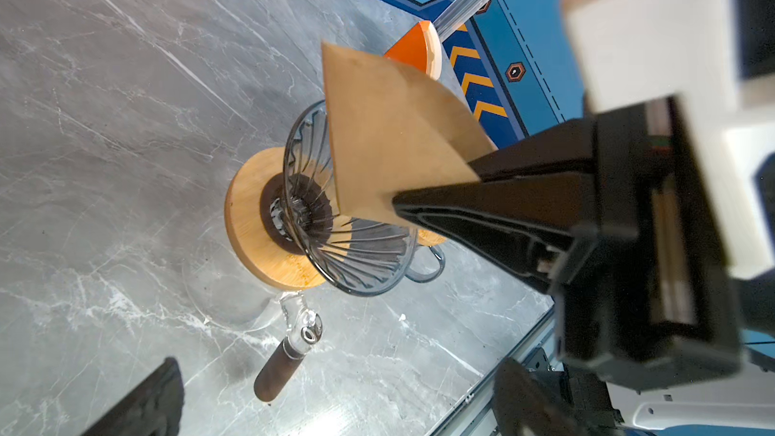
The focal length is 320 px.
Q: Tell me the sideways offset of the flat brown filter at pixel (389, 131) relative to the end effector. In centimetres, please.
A: Just about 2.4 cm to the right.
Q: In the robot's wrist image, does the tool tip move up or down to aim at the flat brown filter at pixel (389, 131)?
A: It has to go up to point at the flat brown filter at pixel (389, 131).
Q: how far ahead of the gripper tips is the flat brown filter at pixel (389, 131) along its axis
In centimetres, please.
A: About 7.8 cm along the axis.
